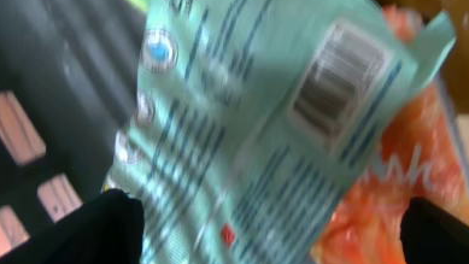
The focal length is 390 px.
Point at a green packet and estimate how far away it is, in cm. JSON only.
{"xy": [281, 75], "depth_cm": 9.6}
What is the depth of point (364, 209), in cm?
11.3
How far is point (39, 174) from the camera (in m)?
0.135
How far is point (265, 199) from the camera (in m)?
0.106
